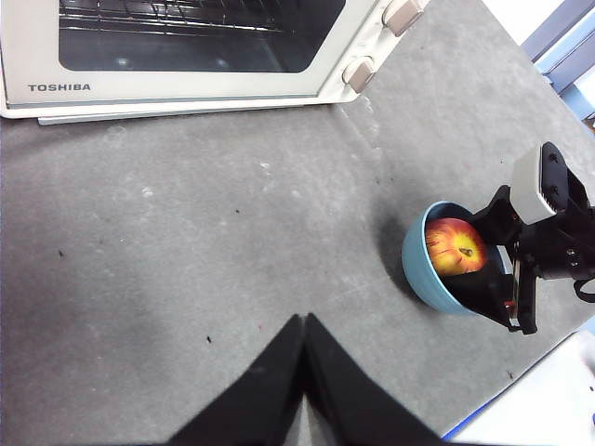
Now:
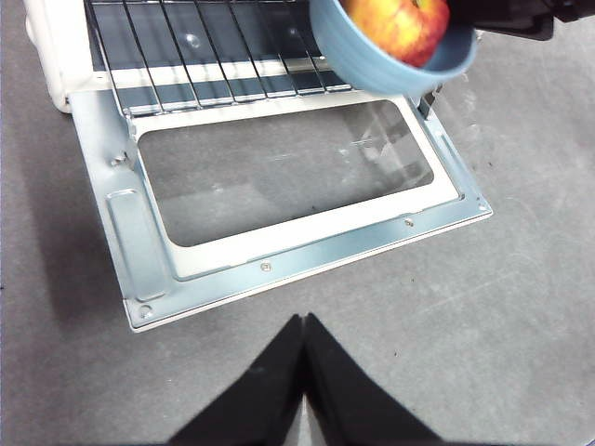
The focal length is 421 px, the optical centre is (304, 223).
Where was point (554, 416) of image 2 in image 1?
[447, 386]
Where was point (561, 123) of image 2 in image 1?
[451, 149]
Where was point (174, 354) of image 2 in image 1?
[103, 335]
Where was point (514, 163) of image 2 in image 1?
[411, 179]
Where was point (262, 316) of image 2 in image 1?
[189, 302]
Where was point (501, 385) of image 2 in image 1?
[402, 360]
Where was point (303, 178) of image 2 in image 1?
[228, 185]
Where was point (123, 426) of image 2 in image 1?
[52, 398]
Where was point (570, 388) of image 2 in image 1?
[460, 363]
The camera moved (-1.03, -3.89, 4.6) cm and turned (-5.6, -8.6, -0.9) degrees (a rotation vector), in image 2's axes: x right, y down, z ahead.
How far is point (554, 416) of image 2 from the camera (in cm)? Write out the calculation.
In image 1: (447, 386)
Lens distortion: small
Corrected for the turn = (447, 386) rotated by (5.6, 8.6, 0.9) degrees = (513, 352)
Parallax in y = 352 − 416 = -64 px
Pixels from centre = 352 − 223 = 129 px
Depth = (focal length × move down − pixels from centre × move ahead) / parallax = (421 × (-3.89) − 129 × 4.6) / (-64) = (-1637.69 − 593.4) / (-64) = -2231.09 / (-64) = 34.9 cm
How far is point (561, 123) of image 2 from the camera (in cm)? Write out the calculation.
In image 1: (451, 149)
Lens distortion: small
Corrected for the turn = (451, 149) rotated by (5.6, 8.6, 0.9) degrees = (533, 102)
Parallax in x = 533 − 561 = -28 px
Pixels from centre = 533 − 304 = 229 px
Depth = (focal length × move right − pixels from centre × move ahead) / parallax = (421 × (-1.03) − 229 × 4.6) / (-28) = (-433.63 − 1053.4) / (-28) = -1487.03 / (-28) = 53.1 cm
